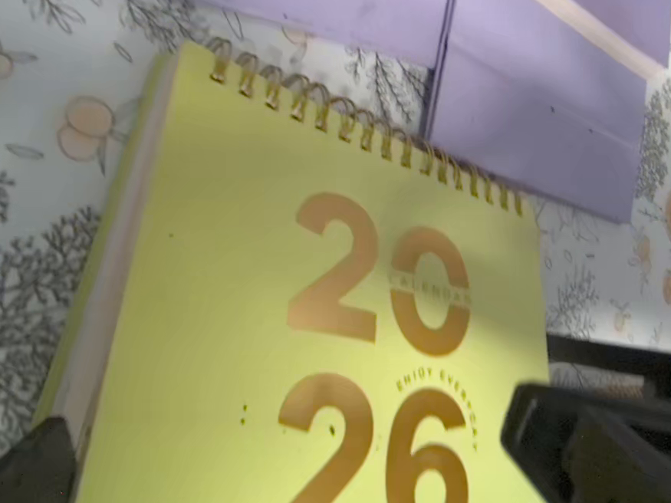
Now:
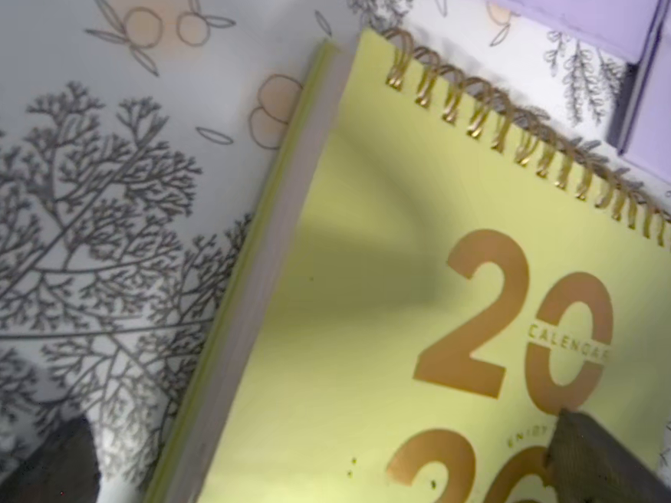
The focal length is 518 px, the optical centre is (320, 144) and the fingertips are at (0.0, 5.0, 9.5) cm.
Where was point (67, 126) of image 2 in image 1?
out of view
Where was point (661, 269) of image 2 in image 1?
[495, 222]
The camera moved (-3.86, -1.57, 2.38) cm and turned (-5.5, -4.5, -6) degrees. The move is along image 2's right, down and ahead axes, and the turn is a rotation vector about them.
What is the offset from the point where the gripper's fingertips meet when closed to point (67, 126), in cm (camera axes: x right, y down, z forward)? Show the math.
Same point in image 1: out of view, so can't triangulate
Depth ≈ 9.1 cm
Right of the camera = (x − centre x) × depth ÷ focal length = (67 − 320) × 9.1 ÷ 518 = -4.4 cm
Down from the camera = (y − centre y) × depth ÷ focal length = (126 − 144) × 9.1 ÷ 518 = -0.3 cm
From the fingertips = (right, down, depth) − fingertips = (-4.4, -0.3, 9.1) − (0.0, 5.0, 9.5) = (-4.4, -5.3, -0.4) cm
Between the fingers? no
